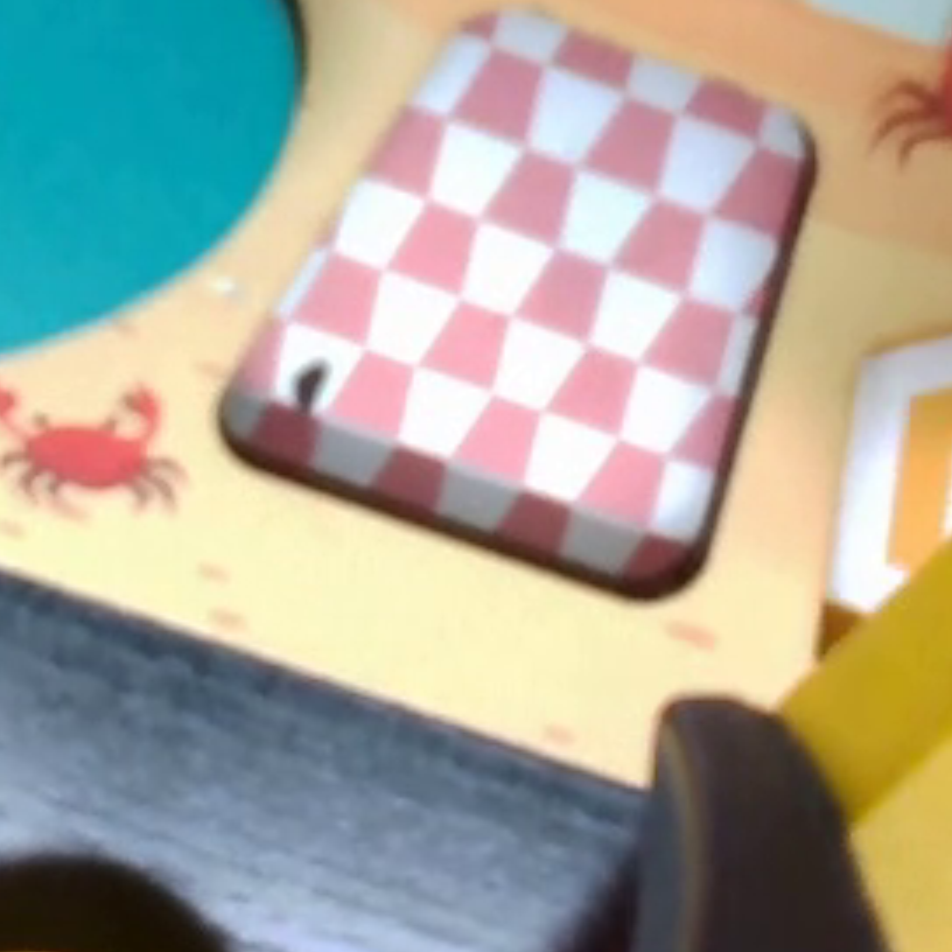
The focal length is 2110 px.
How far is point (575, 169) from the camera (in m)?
0.137
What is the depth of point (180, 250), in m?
0.128
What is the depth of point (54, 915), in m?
0.157
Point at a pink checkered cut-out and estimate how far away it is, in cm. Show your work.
Location: (530, 302)
Endpoints: (447, 525), (617, 47)
Apparent span = sqrt((617 - 447)**2 + (525 - 47)**2) = 507 px
Physical span ~ 3.4 cm
Depth = focal length * physical span / apparent span = 2110 * 3.4 / 507 = 14.1 cm
